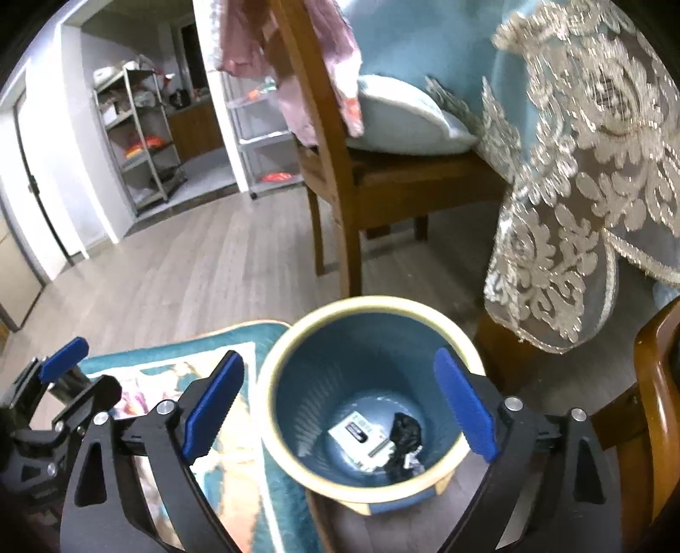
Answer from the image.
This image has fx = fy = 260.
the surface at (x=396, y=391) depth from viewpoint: 47.1 centimeters
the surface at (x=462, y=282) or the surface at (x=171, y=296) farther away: The surface at (x=171, y=296)
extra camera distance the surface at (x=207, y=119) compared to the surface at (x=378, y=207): 214.0 centimeters
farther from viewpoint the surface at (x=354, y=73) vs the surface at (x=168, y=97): The surface at (x=168, y=97)
